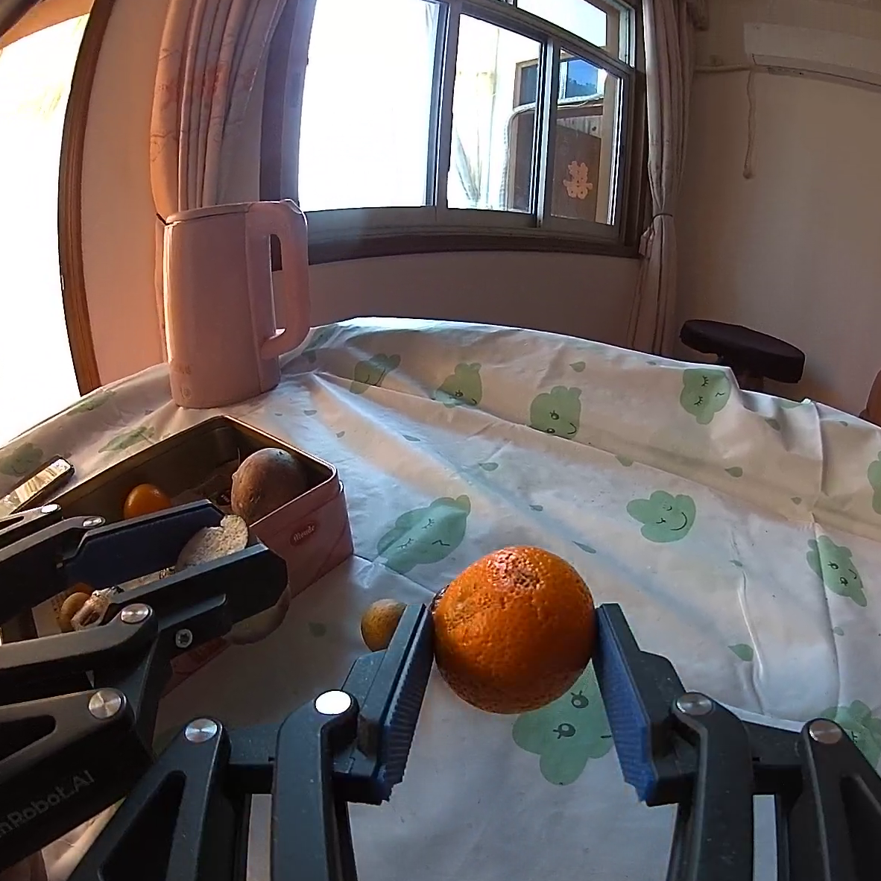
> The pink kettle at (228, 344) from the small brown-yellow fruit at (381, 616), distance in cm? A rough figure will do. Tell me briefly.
They're about 38 cm apart.
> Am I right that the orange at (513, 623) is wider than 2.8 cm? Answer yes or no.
Yes
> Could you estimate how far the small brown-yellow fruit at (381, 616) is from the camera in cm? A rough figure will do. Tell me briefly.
17 cm from the camera.
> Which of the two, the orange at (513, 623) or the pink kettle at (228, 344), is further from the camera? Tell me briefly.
The pink kettle sits farther back.
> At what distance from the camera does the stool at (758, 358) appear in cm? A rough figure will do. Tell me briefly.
Approximately 165 cm.
